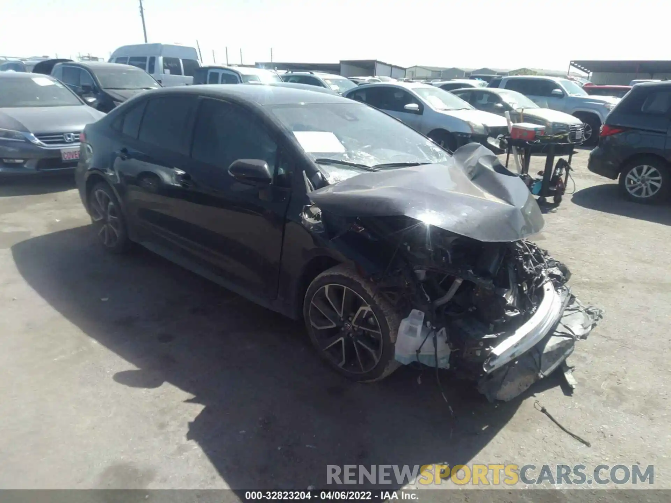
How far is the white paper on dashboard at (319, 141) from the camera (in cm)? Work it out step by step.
Edges: (293, 132), (345, 151)
Real span ≈ 40.4 cm
Span in the image = √((345 - 293)² + (151 - 132)²) = 55 px
Focal length ≈ 510 px
Distance from the camera = focal length × real span / span in the image = 510 × 40.4 / 55 = 374.6 cm
